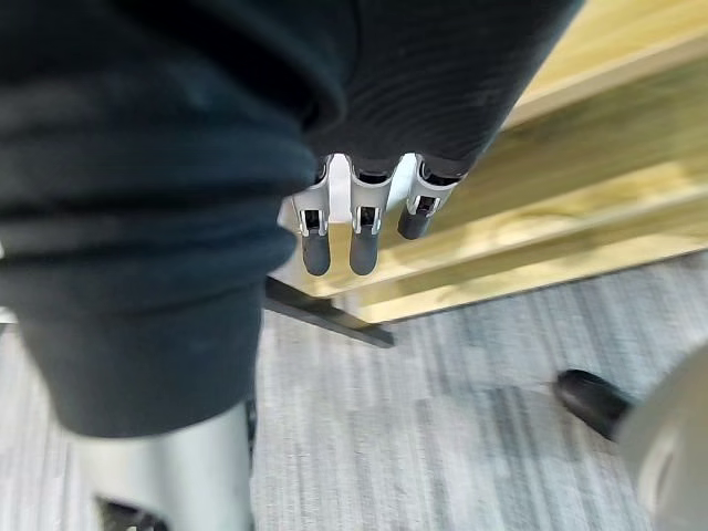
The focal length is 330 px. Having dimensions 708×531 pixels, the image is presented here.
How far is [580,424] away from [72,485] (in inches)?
45.71

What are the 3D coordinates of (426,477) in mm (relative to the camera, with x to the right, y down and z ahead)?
(130, 324, 536)

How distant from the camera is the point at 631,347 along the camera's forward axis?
1.539 ft

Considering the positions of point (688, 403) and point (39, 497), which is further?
point (39, 497)

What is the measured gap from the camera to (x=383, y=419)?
1.926ft

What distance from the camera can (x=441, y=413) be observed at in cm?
55.1

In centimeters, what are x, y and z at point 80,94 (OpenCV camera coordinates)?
(-2.8, -1.9, 3.5)

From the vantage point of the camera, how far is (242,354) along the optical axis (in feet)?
0.197

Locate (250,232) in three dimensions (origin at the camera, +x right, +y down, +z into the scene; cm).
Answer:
(-1.5, -0.7, 5.4)

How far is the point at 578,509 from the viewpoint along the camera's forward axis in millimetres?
449

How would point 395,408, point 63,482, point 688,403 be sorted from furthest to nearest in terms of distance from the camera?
1. point 63,482
2. point 395,408
3. point 688,403

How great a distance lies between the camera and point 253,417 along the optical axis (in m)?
0.069

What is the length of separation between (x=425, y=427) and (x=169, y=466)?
0.573m

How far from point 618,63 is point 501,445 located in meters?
0.512

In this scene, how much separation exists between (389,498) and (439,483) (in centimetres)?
8.8

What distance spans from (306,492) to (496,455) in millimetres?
339

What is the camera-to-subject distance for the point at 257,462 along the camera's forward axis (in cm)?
66.4

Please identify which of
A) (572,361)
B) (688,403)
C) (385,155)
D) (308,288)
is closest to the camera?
(385,155)

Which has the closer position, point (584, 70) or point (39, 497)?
point (584, 70)

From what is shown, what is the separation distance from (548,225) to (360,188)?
0.860 feet

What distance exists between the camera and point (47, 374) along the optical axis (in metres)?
0.049

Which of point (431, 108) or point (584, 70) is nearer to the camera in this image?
point (431, 108)

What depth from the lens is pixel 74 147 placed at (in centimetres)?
3.6
